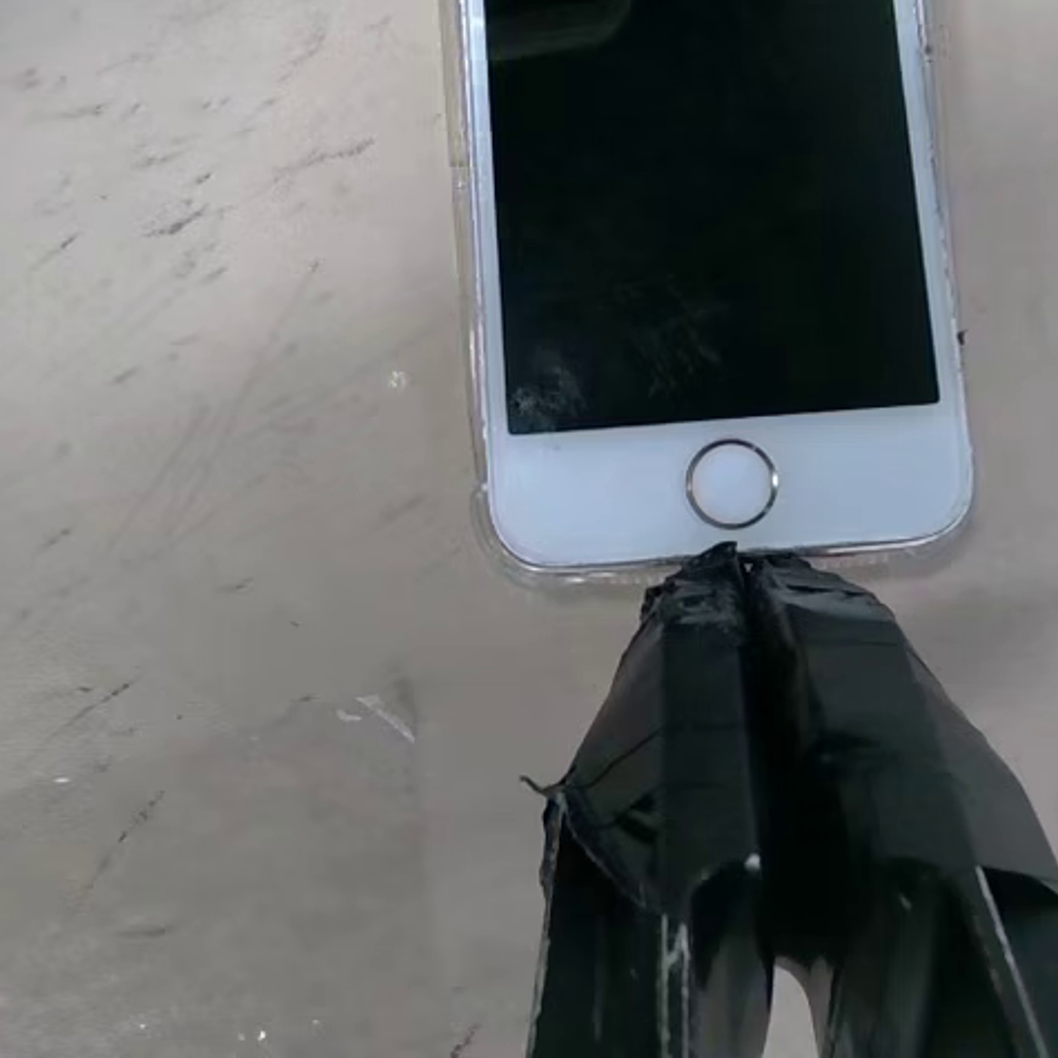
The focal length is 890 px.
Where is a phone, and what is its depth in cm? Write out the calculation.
Pixel: (718, 357)
Edge pixels: (466, 285), (946, 248)
Apparent size = √((946 - 466)² + (285 - 248)²) = 481 px
Actual size ≈ 6.0 cm
Distance = focal length × actual size / apparent size = 890 × 6.0 / 481 = 11.1 cm
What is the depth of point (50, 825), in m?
0.109
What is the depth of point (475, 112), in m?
0.109
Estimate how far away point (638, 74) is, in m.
0.108
